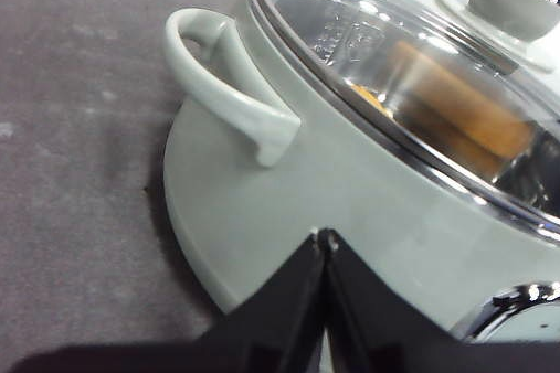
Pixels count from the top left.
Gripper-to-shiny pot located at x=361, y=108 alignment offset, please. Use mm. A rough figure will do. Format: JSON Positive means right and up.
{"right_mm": 13, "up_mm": 23}
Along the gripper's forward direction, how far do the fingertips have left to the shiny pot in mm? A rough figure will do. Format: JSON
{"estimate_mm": 50}
